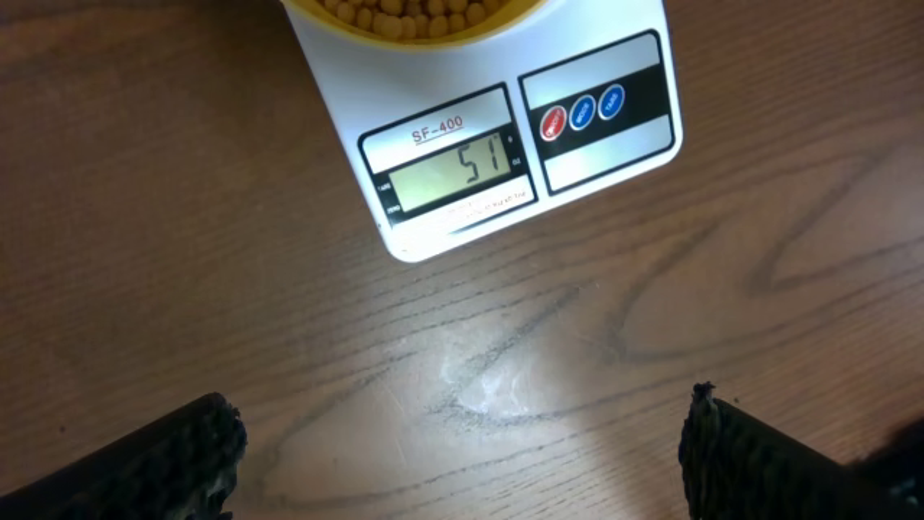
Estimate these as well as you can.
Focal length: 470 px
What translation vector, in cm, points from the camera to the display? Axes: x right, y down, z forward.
-0.1, -4.1, 20.7
